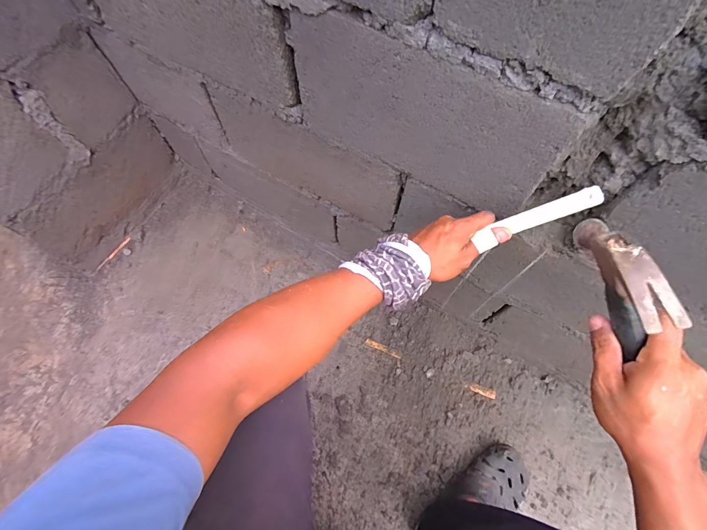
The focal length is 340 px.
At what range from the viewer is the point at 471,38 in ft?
1.031

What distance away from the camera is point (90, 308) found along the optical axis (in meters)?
0.896

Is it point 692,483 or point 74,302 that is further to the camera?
point 74,302

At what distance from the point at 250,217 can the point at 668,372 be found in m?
1.004

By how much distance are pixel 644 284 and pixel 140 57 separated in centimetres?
89.8

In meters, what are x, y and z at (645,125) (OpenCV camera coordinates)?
(0.271, -0.129, 0.317)

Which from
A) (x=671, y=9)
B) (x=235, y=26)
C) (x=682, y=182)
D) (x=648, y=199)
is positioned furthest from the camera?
(x=235, y=26)

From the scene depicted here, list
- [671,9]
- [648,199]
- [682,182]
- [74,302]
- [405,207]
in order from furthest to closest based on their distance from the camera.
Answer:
[74,302] > [405,207] > [648,199] > [682,182] > [671,9]

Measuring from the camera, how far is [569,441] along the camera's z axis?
2.644 feet

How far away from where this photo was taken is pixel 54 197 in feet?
2.480

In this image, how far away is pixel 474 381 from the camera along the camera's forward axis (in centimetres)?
84.5

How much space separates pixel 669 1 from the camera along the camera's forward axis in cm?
22.8

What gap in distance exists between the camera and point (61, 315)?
0.882 metres

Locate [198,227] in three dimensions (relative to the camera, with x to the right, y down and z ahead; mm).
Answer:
(-457, -109, 1008)

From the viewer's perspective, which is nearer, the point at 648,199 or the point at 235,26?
the point at 648,199

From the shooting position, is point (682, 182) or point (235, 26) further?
point (235, 26)

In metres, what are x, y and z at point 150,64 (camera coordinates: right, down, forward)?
(-0.409, -0.406, 0.689)

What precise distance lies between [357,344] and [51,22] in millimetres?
944

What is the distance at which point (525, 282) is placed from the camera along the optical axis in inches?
23.18

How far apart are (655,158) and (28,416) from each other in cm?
122.1

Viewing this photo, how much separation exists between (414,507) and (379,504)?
77 mm

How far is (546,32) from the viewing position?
27.9cm

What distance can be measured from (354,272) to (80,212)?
806mm
